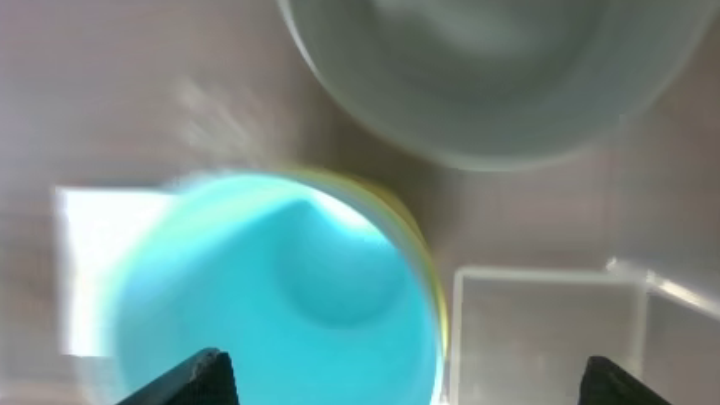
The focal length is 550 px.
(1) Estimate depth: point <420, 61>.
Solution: ~198 mm
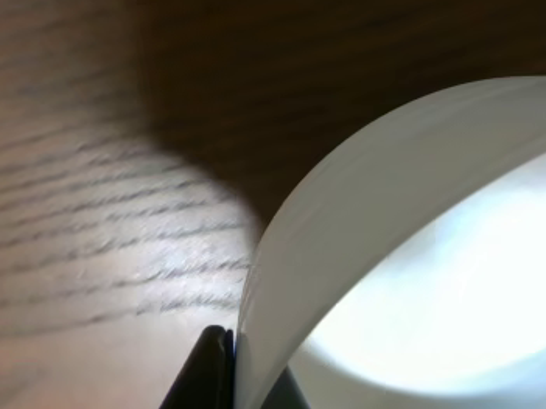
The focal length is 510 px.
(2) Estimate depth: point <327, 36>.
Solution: ~108 mm
